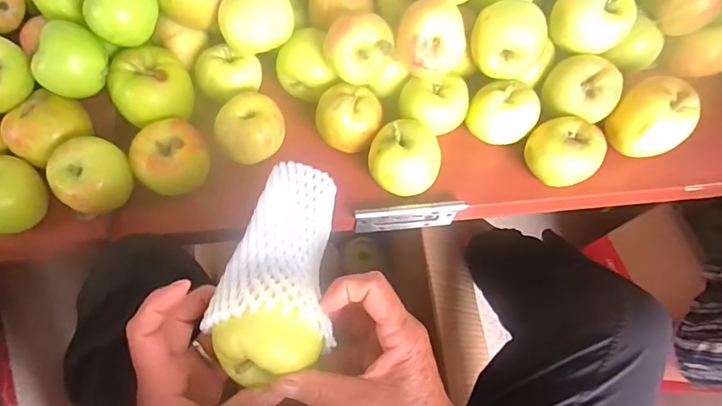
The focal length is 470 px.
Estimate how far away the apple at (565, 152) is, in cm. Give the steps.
Opposite edges: (523, 151), (607, 151)
Actual span ≈ 7.9 cm
Apparent span = 607 − 523 = 84 px
Distance = focal length × actual span / apparent span = 470 × 7.9 / 84 = 44.2 cm
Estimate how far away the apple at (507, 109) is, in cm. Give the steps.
Opposite edges: (466, 114), (540, 114)
Actual span ≈ 7.0 cm
Apparent span = 540 − 466 = 74 px
Distance = focal length × actual span / apparent span = 470 × 7.0 / 74 = 44.5 cm
